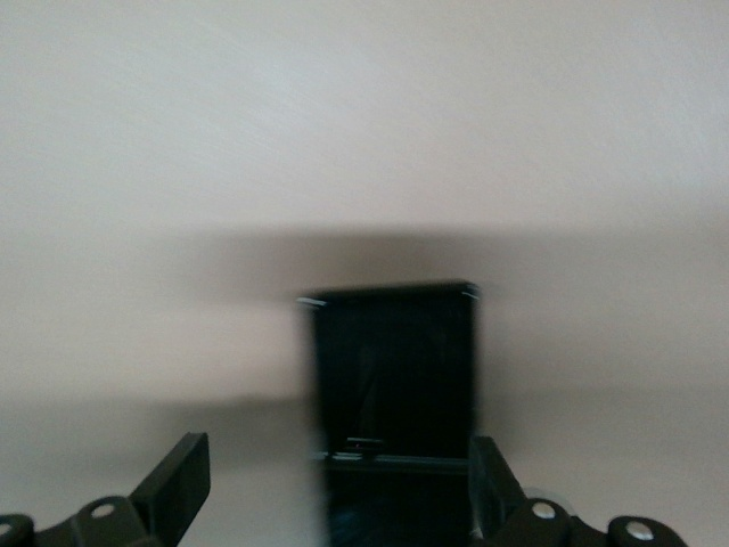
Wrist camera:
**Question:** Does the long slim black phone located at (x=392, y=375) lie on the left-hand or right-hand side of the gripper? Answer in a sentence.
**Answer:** Aligning the TCP with the long slim black phone located at (x=392, y=375) requires a shift to the right.

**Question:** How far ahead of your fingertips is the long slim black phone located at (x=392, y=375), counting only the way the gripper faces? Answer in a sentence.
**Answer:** Only counting the approach direction, the long slim black phone located at (x=392, y=375) is forward of the fingertip plane by 0.7 cm.

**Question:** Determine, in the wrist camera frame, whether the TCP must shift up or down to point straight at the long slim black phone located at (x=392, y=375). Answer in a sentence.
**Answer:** In the camera picture, the vertical way to aim at the long slim black phone located at (x=392, y=375) is up.

